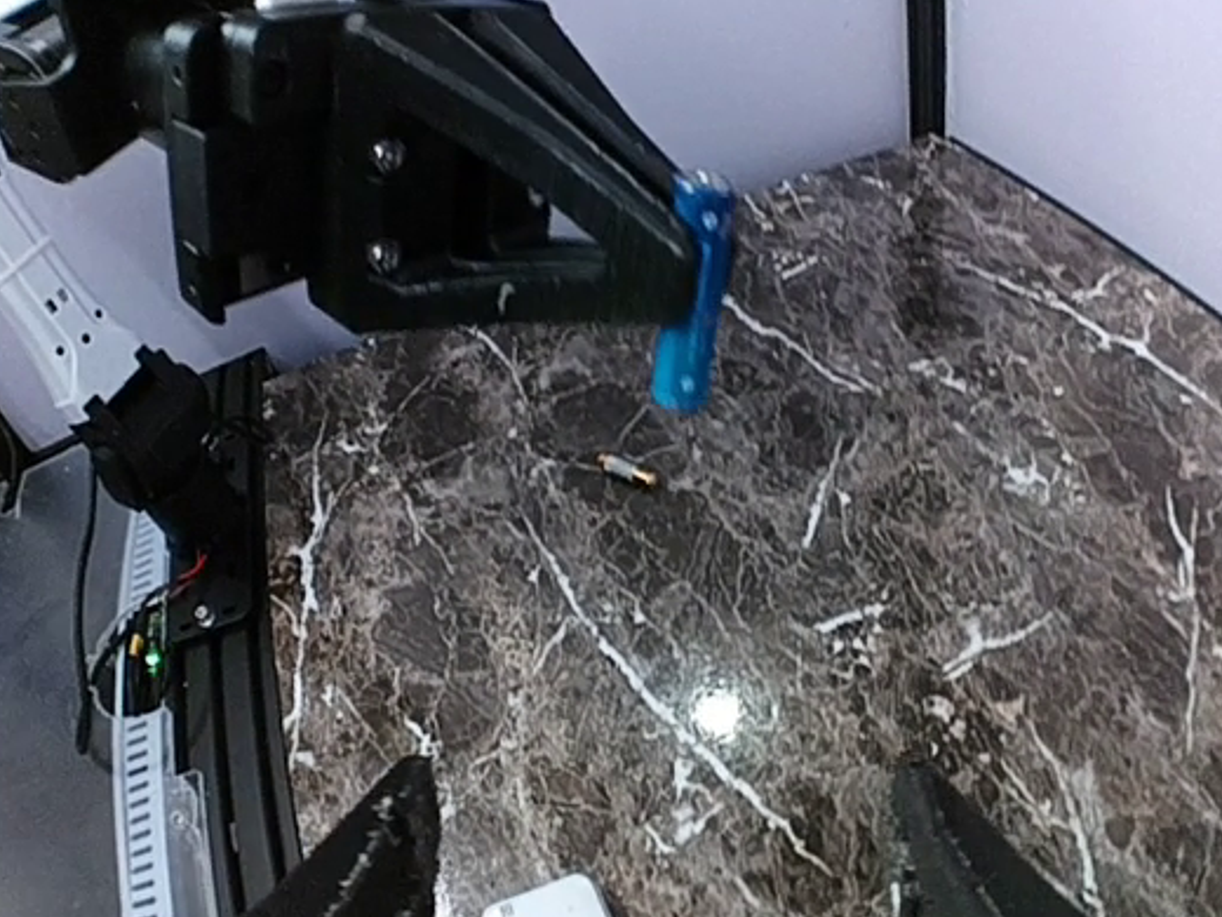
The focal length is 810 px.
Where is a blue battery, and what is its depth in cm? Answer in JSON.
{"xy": [703, 196], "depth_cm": 12.5}
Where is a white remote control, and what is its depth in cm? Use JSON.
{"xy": [562, 915], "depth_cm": 29.7}
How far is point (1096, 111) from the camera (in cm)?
59.5
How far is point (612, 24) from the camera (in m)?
0.643
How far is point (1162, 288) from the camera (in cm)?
55.2
